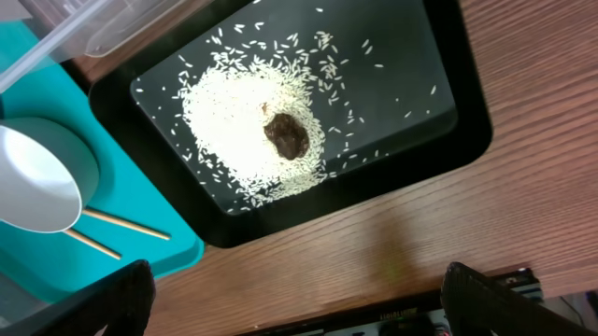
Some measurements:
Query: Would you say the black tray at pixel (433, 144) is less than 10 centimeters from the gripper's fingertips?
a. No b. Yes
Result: a
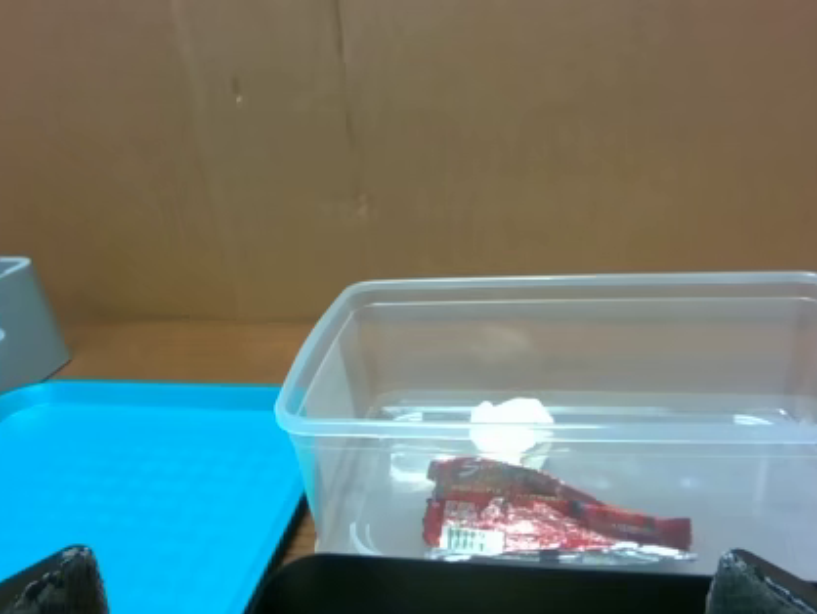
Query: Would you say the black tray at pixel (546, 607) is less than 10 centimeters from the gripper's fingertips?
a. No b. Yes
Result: a
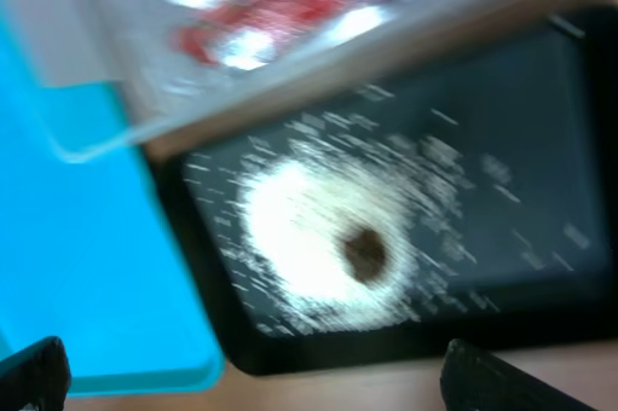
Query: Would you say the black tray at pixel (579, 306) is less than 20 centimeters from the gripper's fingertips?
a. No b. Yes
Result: a
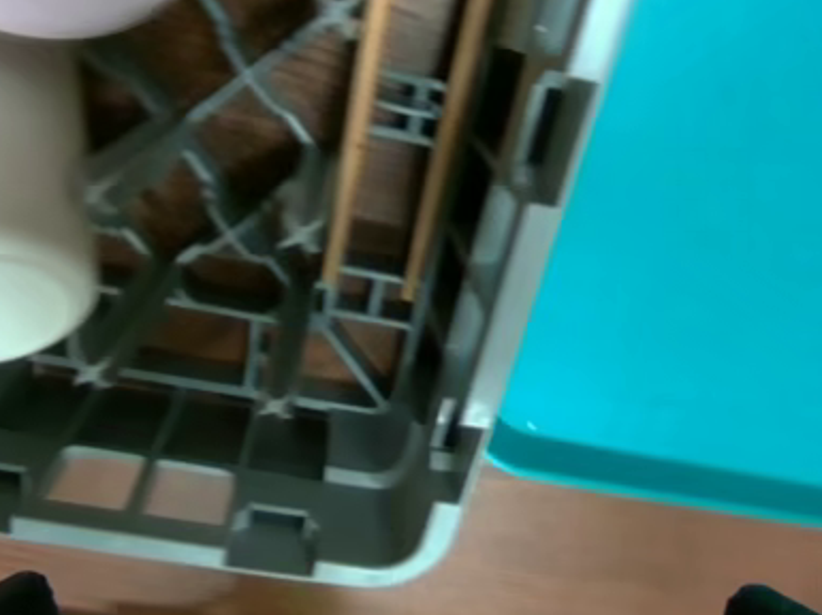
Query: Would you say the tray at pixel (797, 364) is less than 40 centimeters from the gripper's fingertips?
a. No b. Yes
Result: b
